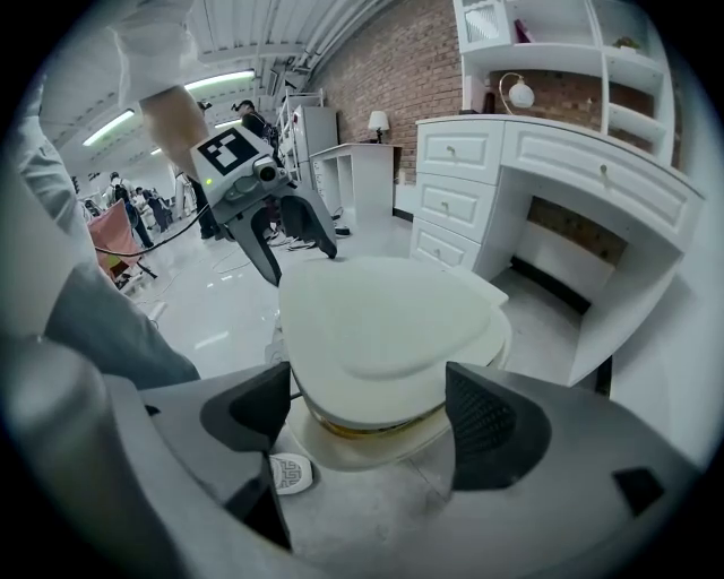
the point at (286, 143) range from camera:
2.783 m
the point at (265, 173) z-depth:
0.158 m
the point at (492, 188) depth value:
0.454 m
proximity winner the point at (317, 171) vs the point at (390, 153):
the point at (390, 153)
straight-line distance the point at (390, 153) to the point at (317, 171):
1.111 m
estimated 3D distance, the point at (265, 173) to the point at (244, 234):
0.074 m
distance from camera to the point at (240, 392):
0.052 m
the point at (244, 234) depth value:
0.156 m
